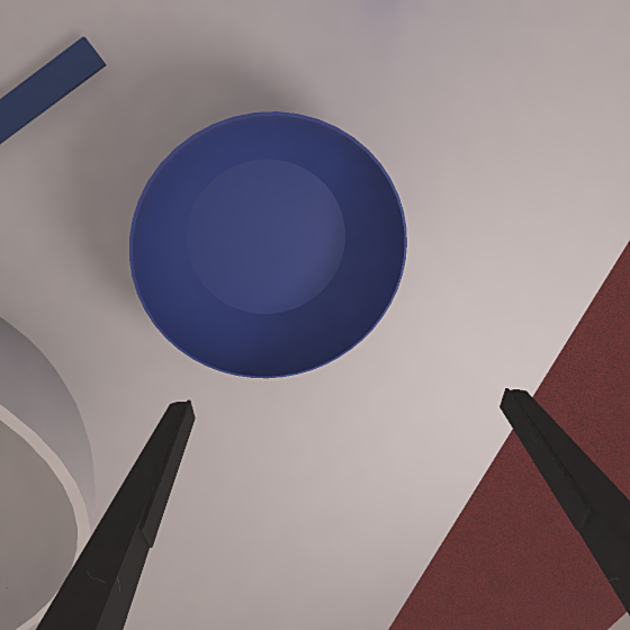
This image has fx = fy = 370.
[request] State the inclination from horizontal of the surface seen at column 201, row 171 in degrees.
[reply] 48°
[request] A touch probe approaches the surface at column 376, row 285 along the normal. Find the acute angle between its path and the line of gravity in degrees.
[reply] 68°
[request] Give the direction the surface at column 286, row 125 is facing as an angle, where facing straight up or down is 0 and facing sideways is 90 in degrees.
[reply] 68°
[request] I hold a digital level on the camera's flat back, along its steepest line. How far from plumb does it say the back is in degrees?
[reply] 58°
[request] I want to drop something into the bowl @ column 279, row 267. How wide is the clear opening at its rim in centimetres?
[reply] 13 cm
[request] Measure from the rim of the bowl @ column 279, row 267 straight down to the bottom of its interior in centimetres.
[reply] 4 cm
